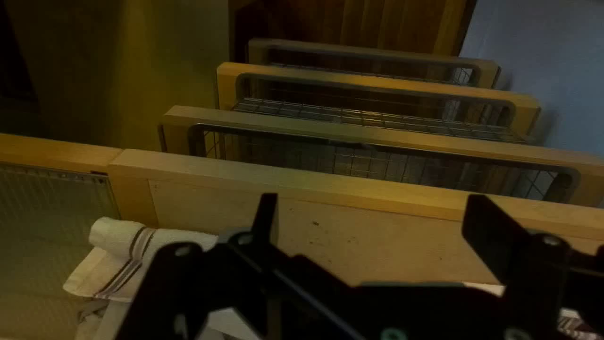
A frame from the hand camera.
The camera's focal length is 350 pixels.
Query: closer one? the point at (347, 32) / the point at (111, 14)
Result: the point at (111, 14)
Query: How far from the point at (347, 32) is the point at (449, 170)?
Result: ~32.0 inches
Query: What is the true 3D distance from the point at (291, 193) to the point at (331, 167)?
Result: ~5.7 inches
